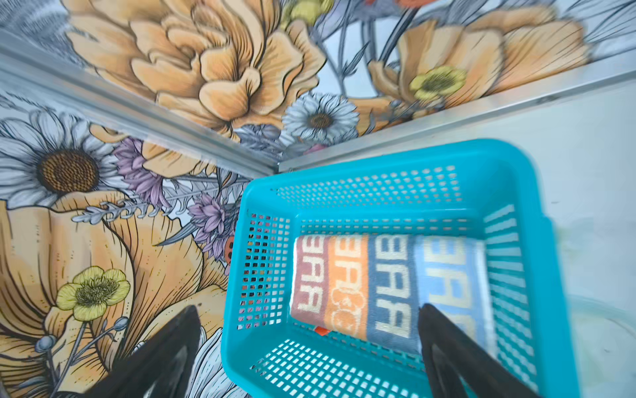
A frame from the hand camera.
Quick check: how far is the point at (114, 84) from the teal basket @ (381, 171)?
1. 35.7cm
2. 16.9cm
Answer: 1
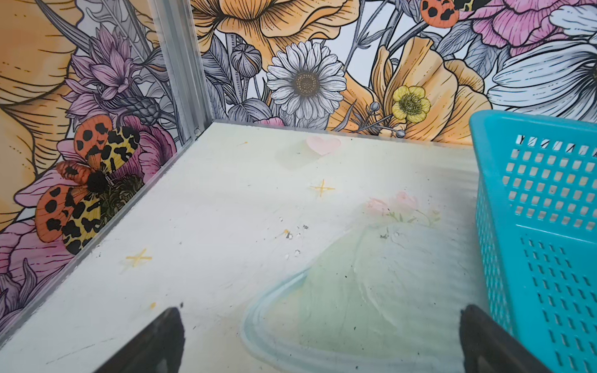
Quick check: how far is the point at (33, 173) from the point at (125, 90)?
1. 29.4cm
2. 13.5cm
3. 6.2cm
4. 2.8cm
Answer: 2
